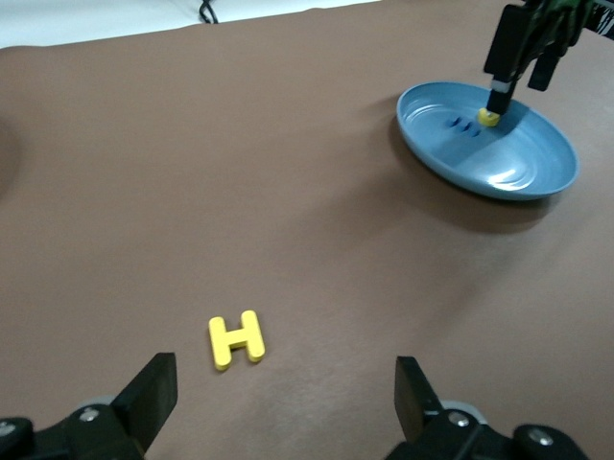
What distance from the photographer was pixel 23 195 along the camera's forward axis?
276 millimetres

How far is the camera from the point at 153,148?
332 mm

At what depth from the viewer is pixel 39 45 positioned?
0.416 metres

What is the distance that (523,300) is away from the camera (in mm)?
284

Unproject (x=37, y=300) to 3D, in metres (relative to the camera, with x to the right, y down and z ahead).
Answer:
(-0.168, 0.041, 0.227)

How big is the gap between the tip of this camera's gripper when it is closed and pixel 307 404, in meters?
0.061

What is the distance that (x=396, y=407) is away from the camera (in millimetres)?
147

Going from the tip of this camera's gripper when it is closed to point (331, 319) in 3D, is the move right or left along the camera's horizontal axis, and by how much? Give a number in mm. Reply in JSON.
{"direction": "right", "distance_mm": 25}

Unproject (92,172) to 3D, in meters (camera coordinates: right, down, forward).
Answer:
(-0.178, -0.050, 0.302)

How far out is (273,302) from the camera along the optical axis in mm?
251

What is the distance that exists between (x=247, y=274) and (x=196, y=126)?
0.180 meters

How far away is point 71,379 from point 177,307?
67 millimetres

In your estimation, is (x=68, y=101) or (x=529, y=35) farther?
(x=68, y=101)

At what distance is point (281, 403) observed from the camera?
0.690 ft

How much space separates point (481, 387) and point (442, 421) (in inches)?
6.11

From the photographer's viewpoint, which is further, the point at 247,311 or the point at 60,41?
the point at 60,41

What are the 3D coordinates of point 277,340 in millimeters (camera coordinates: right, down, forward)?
(-20, 67, 234)

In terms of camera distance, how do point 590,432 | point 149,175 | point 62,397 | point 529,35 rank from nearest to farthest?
point 62,397
point 590,432
point 149,175
point 529,35

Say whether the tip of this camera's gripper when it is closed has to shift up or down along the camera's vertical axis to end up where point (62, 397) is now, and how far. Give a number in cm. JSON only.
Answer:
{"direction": "down", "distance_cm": 2.5}

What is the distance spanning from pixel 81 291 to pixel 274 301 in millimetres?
124

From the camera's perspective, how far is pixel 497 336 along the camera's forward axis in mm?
260

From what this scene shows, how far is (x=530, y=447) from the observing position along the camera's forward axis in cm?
9.2

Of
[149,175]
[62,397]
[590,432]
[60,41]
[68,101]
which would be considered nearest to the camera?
[62,397]

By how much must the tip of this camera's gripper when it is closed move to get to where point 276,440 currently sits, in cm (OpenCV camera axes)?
(-0.7, 4.8, 3.4)

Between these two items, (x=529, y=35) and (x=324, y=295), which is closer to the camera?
(x=324, y=295)

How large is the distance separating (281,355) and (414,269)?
0.407ft

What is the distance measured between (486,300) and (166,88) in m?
0.372
